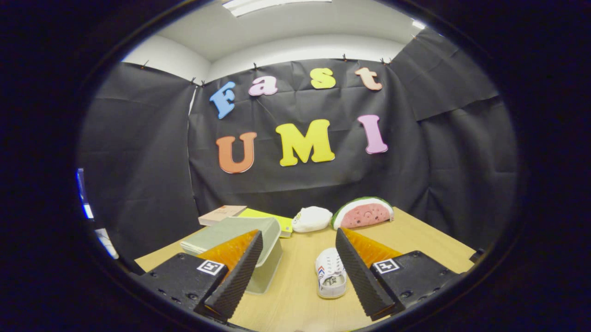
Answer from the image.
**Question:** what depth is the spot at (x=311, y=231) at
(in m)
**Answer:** 0.62

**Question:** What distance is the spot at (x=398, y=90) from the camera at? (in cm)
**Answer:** 79

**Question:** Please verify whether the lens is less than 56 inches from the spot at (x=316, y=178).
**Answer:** Yes.

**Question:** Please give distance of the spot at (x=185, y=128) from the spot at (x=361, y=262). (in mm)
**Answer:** 1338

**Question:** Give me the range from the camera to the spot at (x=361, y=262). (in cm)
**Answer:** 8

